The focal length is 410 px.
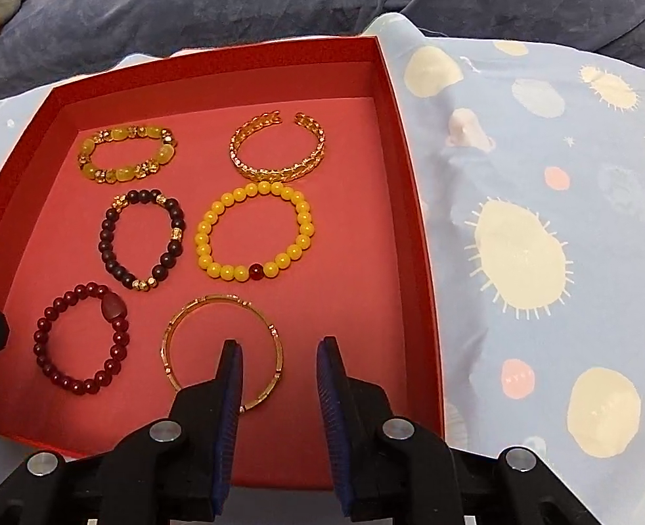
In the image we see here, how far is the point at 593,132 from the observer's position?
0.246 metres

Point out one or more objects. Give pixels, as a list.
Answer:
- thin gold bangle (211, 318)
- yellow bead bracelet (253, 232)
- dark red bead bracelet (83, 337)
- gold chain cuff (280, 147)
- red tray (414, 179)

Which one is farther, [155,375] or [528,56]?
[528,56]

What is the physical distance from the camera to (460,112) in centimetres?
23.0

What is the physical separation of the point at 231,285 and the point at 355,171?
0.317ft

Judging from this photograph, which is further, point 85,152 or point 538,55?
point 538,55

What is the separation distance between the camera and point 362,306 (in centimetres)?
18.9

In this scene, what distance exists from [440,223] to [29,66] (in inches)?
37.22

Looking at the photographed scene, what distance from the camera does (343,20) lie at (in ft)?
2.153

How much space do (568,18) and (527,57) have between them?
0.529 meters

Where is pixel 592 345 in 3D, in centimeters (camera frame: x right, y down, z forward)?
(13.8, 4.2, 17.1)

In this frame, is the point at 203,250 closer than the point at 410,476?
No

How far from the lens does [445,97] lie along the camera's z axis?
24.0cm

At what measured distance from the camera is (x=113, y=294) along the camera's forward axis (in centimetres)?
19.4

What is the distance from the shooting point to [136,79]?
0.799ft

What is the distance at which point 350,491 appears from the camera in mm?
69

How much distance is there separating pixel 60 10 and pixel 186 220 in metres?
0.812

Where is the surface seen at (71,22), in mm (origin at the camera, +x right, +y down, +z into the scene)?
(-511, -508, 624)
